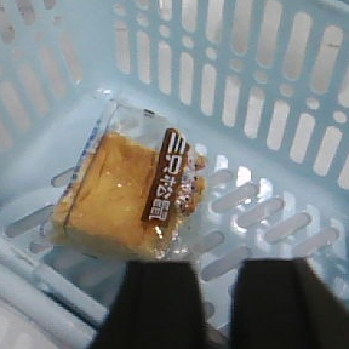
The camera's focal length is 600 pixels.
Estimate the distance from the camera to the point at (194, 63). Give it in millimetres.
Answer: 409 millimetres.
Is the point at (287, 218) located more distant from the camera compared to the point at (294, 269)? Answer yes or no.
Answer: Yes.
How far back from the lens is the bread @ (130, 195)? Give it in millimetres.
Answer: 385 millimetres.
I want the one farther from the camera, the point at (175, 142) or the point at (243, 182).
Answer: The point at (243, 182).
Tell me the distance from the viewpoint to the point at (103, 271). Give it in millimetres.
Answer: 406 millimetres.
From where this photo was taken, how far away is the point at (212, 280)? Give it in millimetres.
Answer: 401 millimetres.
The point at (243, 182) from the bread @ (130, 195), distance? Give it in millimetres.
Answer: 95 millimetres.
